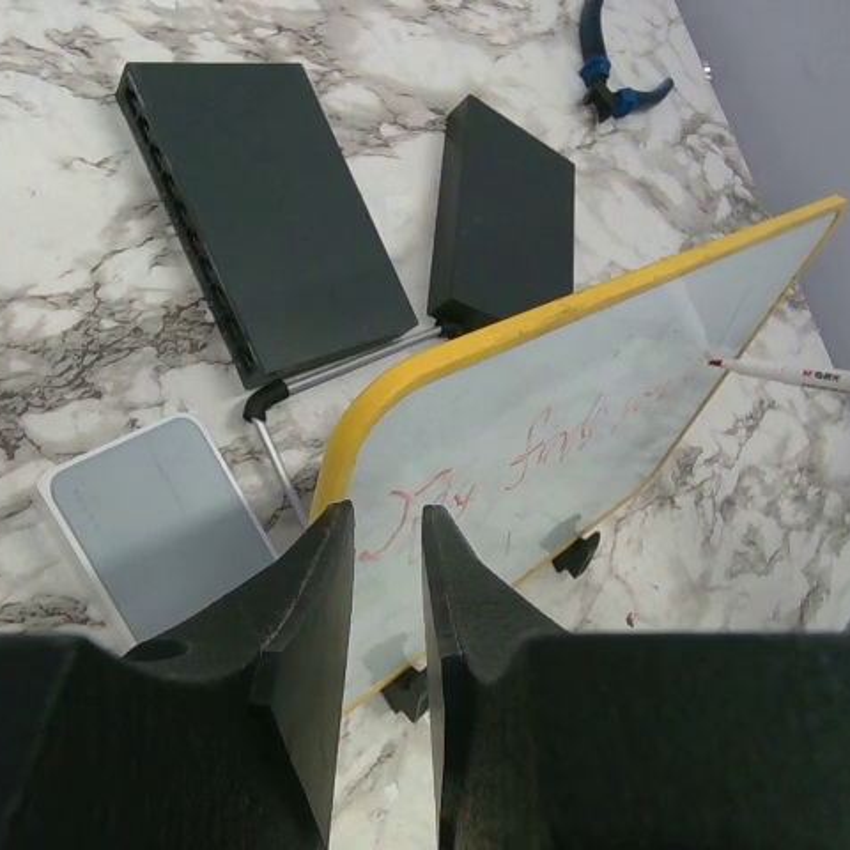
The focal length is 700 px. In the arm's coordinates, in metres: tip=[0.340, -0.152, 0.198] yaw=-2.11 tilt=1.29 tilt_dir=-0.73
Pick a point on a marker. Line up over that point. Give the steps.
Marker: pixel (827, 379)
Spot straight below the gripper: (162, 605)
Offset right in the image ~ 0.217 m
Offset up in the image ~ 0.090 m
Image right, in the arm's axes = (cos(yaw), sin(yaw)) = (cos(-2.11), sin(-2.11)) = (-0.513, -0.858)
Image up, in the arm's axes = (-sin(yaw), cos(yaw)) = (0.858, -0.513)
Move = offset right * image right + offset up * image up = 0.217 * (-0.513, -0.858) + 0.090 * (0.858, -0.513) = (-0.034, -0.232) m
Target = tip + move = (0.340, -0.152) + (-0.034, -0.232) = (0.306, -0.384) m
Distance to move = sqrt((-0.034)**2 + (-0.232)**2) = 0.234 m
Lined up before the move (within 0.02 m)? 0.234 >= 0.02, so no
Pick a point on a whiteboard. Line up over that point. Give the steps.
Whiteboard: pixel (525, 425)
Spot straight below the gripper: (162, 605)
Offset right in the image ~ 0.061 m
Offset up in the image ~ 0.042 m
Image right, in the arm's axes = (cos(yaw), sin(yaw)) = (cos(-2.11), sin(-2.11)) = (-0.513, -0.858)
Image up, in the arm's axes = (-sin(yaw), cos(yaw)) = (0.858, -0.513)
Move = offset right * image right + offset up * image up = 0.061 * (-0.513, -0.858) + 0.042 * (0.858, -0.513) = (0.005, -0.074) m
Target = tip + move = (0.340, -0.152) + (0.005, -0.074) = (0.345, -0.226) m
Distance to move = sqrt(0.005**2 + (-0.074)**2) = 0.074 m
Lined up before the move (within 0.02 m)? 0.074 >= 0.02, so no
